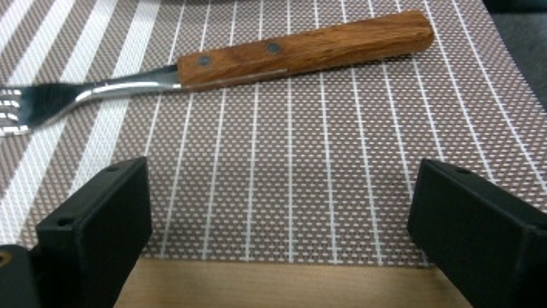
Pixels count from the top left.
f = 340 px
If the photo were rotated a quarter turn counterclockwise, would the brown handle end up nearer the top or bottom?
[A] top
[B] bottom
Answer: A
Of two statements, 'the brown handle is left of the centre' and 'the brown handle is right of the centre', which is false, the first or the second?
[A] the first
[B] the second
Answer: A
